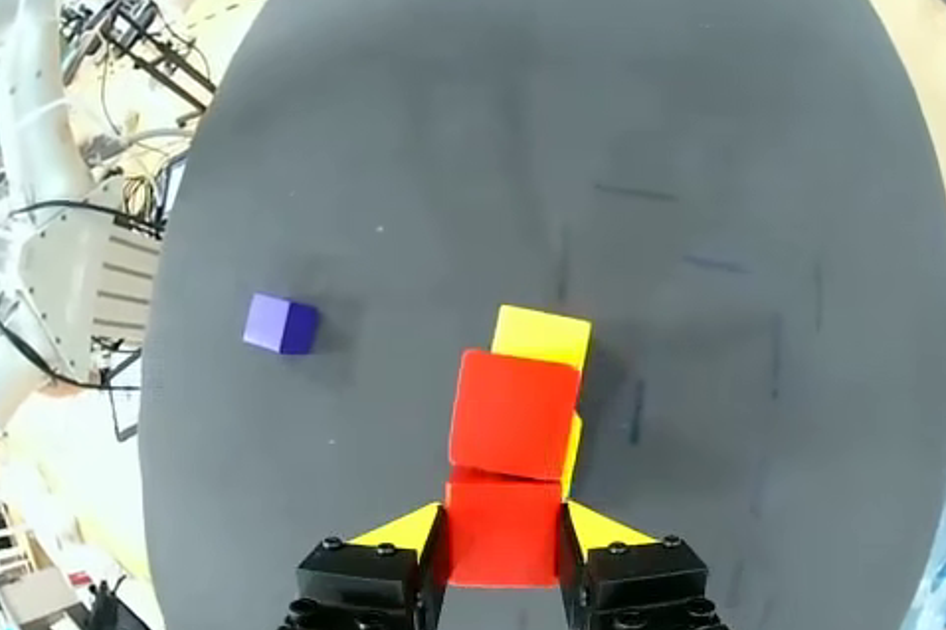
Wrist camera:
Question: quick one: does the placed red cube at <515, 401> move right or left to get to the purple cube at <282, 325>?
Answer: left

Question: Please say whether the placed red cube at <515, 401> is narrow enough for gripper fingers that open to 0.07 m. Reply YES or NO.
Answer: YES

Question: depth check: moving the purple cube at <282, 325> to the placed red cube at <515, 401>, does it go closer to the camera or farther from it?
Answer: closer

